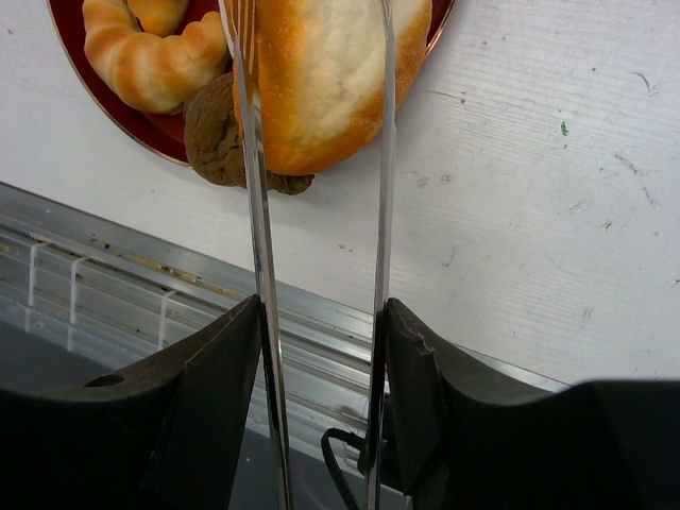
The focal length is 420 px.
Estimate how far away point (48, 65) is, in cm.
34.4
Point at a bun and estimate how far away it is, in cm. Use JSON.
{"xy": [154, 73], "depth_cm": 27.1}
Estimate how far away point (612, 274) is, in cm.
25.5
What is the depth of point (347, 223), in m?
0.298
